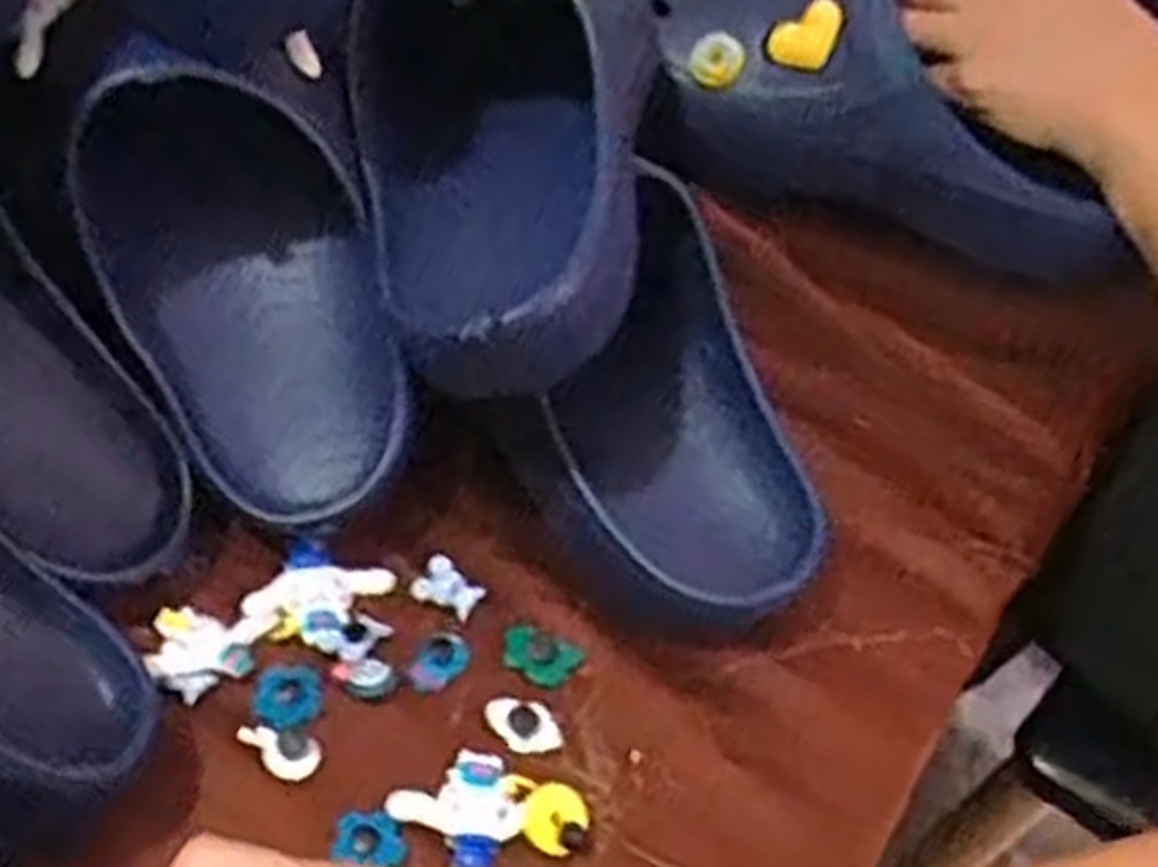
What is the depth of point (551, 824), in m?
0.47
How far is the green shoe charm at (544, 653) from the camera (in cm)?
51.1
